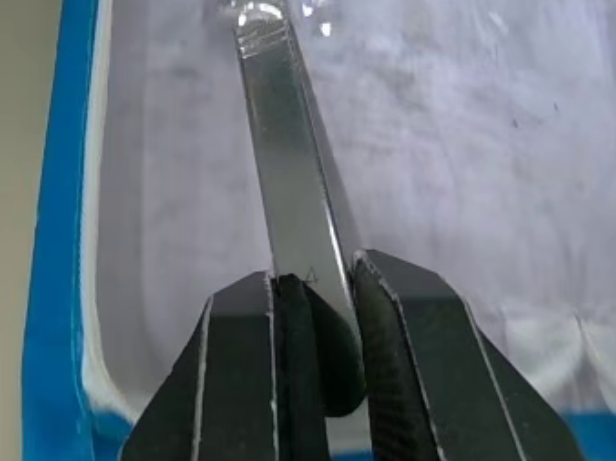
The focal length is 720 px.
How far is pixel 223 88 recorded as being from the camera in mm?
129

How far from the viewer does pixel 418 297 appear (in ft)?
0.259

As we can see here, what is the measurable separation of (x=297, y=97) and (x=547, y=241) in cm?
5.2

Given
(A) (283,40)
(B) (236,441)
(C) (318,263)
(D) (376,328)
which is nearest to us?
(B) (236,441)

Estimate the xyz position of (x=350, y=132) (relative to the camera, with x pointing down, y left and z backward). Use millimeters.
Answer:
(-18, -7, -131)

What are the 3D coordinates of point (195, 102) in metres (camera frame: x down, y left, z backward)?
(-0.023, 0.020, -0.127)

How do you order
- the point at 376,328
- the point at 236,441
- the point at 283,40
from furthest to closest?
the point at 283,40
the point at 376,328
the point at 236,441

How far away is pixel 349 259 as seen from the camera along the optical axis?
0.119 m

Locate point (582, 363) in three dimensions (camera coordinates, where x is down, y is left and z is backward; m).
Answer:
(0.023, -0.047, -0.127)

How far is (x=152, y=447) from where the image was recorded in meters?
0.063

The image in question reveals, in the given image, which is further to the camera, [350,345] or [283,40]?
[283,40]

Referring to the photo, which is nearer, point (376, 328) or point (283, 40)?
point (376, 328)

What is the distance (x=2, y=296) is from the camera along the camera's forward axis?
115mm

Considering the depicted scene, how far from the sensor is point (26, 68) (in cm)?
12.9

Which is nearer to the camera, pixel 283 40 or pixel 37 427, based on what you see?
pixel 37 427

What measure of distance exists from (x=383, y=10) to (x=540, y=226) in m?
0.051

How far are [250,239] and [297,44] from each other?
38mm

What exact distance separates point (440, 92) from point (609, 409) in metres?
0.064

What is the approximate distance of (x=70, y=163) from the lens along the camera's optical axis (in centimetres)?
11.6

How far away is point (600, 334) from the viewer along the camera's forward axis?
0.130 meters

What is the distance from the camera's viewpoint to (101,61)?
4.63 inches

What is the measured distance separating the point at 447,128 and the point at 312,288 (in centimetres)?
4.9
